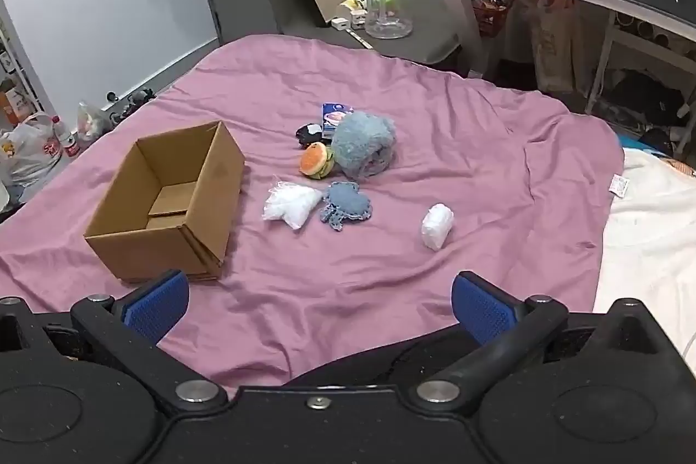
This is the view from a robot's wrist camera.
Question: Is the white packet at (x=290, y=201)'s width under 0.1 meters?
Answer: yes

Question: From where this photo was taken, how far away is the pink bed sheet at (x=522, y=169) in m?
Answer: 0.518 meters

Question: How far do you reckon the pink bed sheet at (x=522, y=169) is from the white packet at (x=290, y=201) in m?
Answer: 0.318 meters

